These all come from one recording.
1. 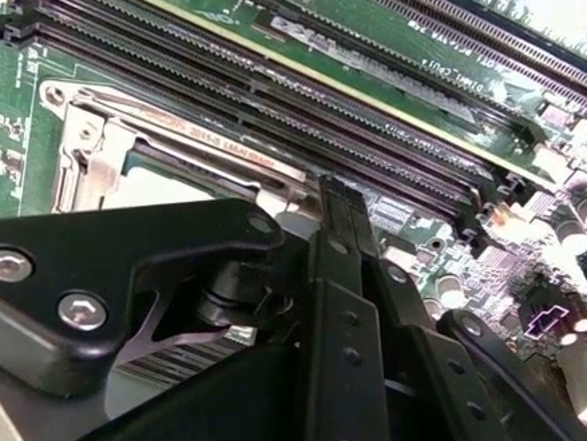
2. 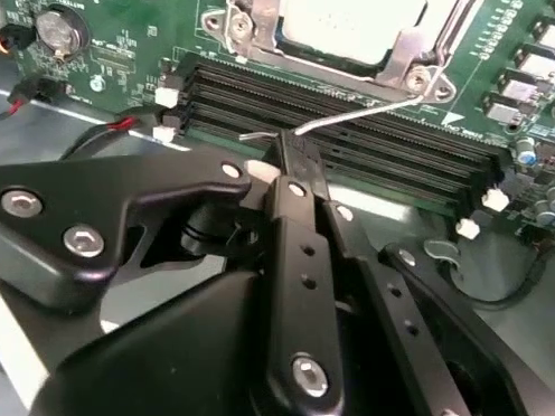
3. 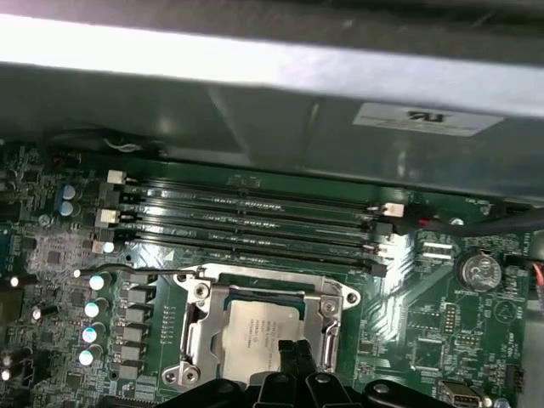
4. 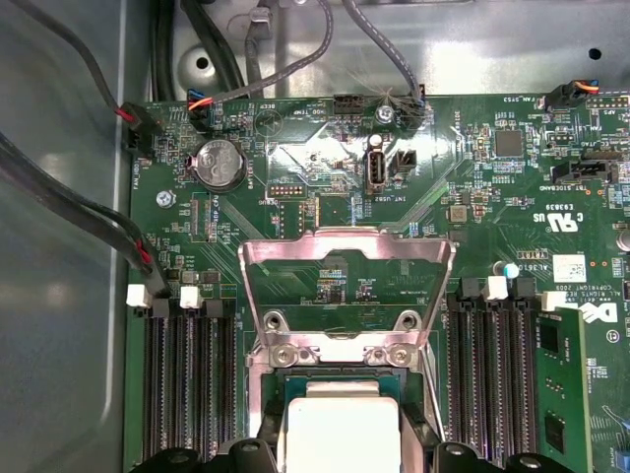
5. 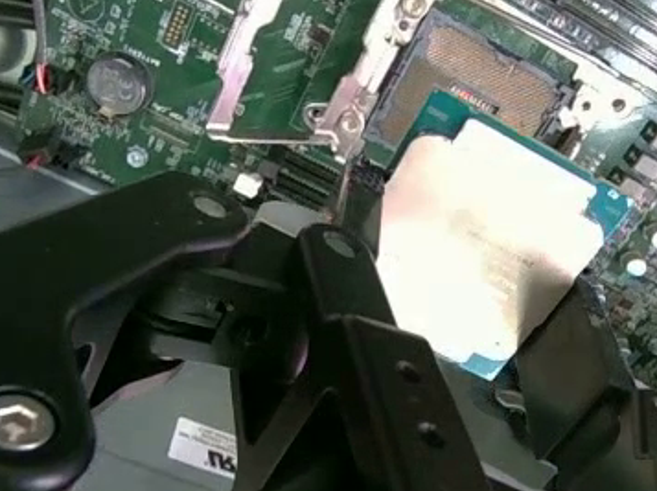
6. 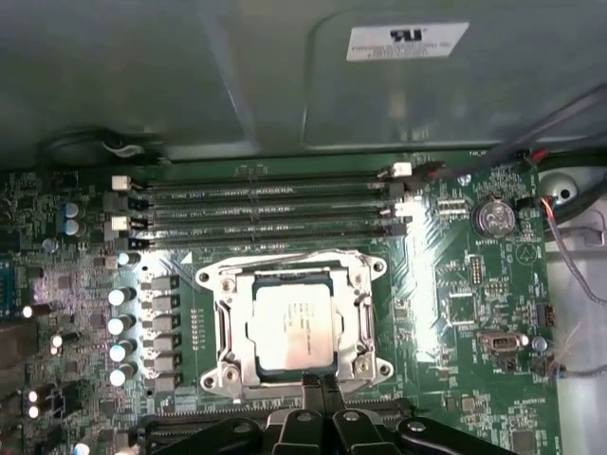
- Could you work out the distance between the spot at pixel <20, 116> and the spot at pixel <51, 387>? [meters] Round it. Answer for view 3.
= 0.15
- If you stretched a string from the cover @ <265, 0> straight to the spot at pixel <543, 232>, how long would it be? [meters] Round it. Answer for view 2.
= 0.16
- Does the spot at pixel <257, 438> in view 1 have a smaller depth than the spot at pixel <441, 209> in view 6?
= yes
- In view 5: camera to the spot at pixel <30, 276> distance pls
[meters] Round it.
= 0.08
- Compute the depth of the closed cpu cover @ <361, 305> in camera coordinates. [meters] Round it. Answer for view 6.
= 0.20
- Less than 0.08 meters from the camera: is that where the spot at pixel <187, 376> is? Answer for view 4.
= no
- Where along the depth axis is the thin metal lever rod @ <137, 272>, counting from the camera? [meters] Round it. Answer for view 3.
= 0.18
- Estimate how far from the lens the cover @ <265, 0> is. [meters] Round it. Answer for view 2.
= 0.15
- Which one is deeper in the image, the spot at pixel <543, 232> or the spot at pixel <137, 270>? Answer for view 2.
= spot at pixel <543, 232>
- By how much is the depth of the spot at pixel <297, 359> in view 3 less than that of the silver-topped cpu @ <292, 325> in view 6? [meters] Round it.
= 0.07
